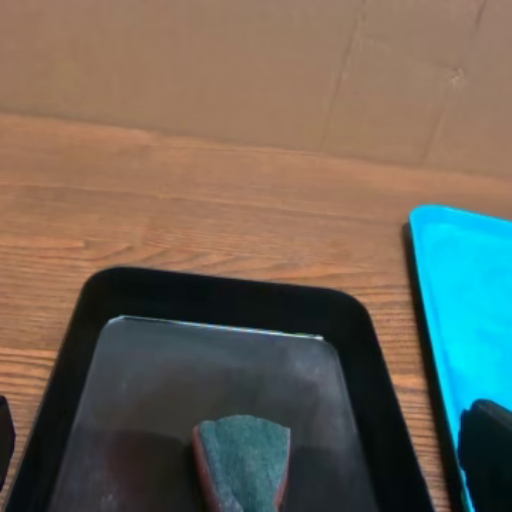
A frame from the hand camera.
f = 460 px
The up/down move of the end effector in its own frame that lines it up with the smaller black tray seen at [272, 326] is 117 millimetres down.
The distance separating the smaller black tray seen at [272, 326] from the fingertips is 236 millimetres.
